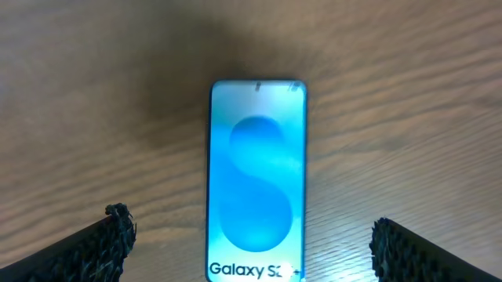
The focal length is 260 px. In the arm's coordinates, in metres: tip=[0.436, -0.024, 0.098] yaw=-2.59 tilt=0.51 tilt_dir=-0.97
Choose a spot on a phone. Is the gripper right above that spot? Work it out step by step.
Phone: pixel (256, 140)
Where the gripper would land: (255, 192)
Offset right in the image: about 0.001 m
Offset up in the image: about 0.039 m
Image right, in the arm's axes = (cos(yaw), sin(yaw)) = (cos(-2.59), sin(-2.59)) = (-0.852, -0.524)
Image up, in the arm's axes = (-sin(yaw), cos(yaw)) = (0.524, -0.852)
Move = offset right * image right + offset up * image up = 0.001 * (-0.852, -0.524) + 0.039 * (0.524, -0.852) = (0.020, -0.034) m
Goal = tip + move = (0.436, -0.024) + (0.020, -0.034) = (0.456, -0.058) m
Distance to move = sqrt(0.020^2 + (-0.034)^2) = 0.039 m
Lined up (within 0.02 m)? 0.039 >= 0.02, so no
